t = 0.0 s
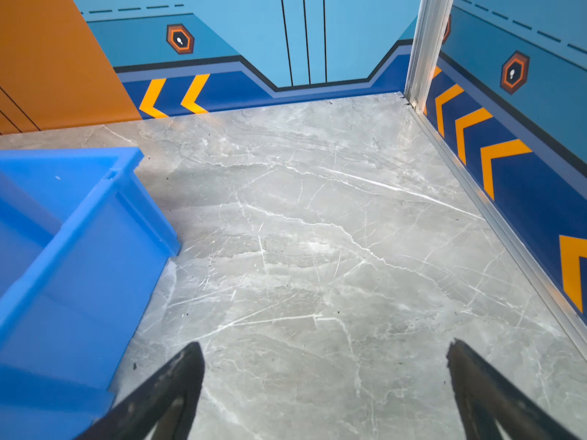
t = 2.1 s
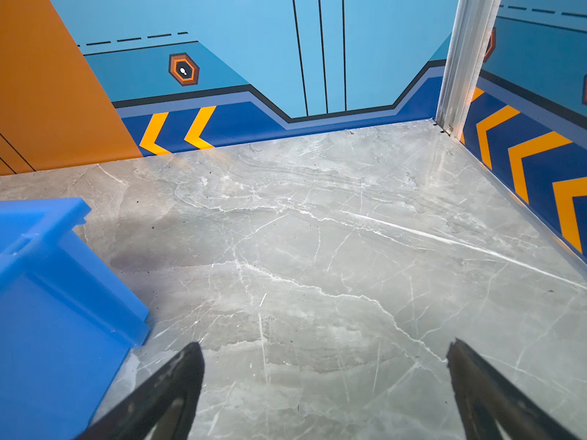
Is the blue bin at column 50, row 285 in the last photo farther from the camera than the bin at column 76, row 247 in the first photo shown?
Nope
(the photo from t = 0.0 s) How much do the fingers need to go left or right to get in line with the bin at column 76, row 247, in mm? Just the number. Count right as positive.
-171
